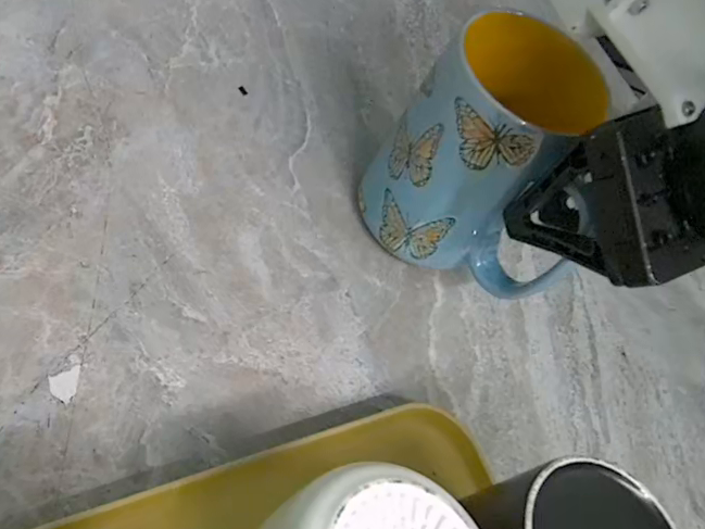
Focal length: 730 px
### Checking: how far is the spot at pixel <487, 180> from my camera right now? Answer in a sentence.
I'd say 17.3 inches.

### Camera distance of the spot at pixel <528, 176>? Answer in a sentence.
It's roughly 17.2 inches from the lens.

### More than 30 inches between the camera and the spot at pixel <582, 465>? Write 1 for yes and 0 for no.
0

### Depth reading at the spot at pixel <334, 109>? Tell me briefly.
21.3 inches from the camera.

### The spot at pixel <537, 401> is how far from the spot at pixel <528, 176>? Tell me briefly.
~5.4 inches

